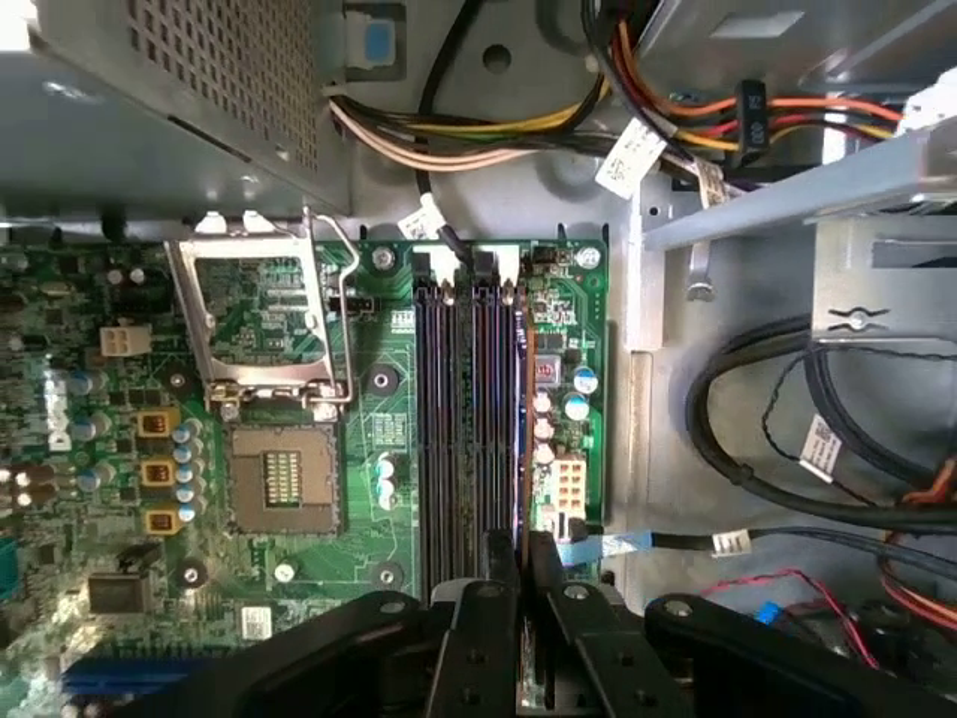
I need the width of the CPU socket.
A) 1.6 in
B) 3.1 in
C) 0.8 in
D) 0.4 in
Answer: A
